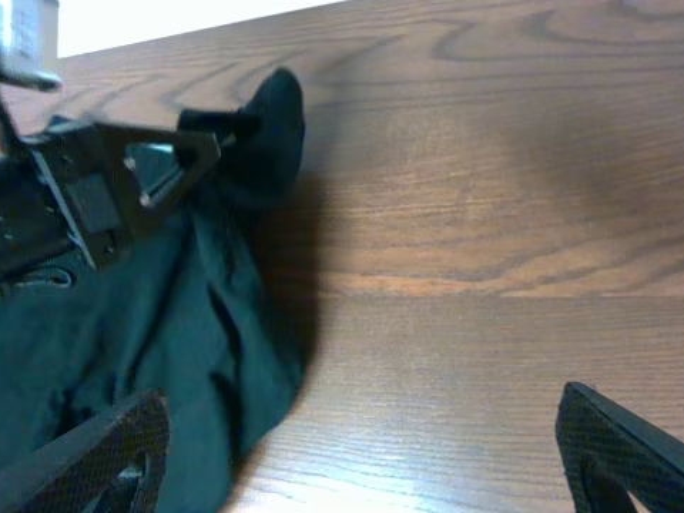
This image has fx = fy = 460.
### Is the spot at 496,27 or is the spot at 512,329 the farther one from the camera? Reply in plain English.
The farther one is the spot at 496,27.

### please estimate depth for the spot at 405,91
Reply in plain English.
Roughly 18.4 inches.

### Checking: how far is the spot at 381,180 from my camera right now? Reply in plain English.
Roughly 17.6 inches.

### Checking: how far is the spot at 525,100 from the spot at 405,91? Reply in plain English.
About 4.6 inches, straight-line.

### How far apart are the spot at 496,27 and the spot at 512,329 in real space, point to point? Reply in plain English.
It's about 11.8 inches.

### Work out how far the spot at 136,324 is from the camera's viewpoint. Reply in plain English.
It's roughly 16.9 inches from the lens.

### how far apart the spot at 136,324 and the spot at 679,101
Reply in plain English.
Roughly 20.2 inches.

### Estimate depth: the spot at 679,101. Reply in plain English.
Roughly 14.8 inches.

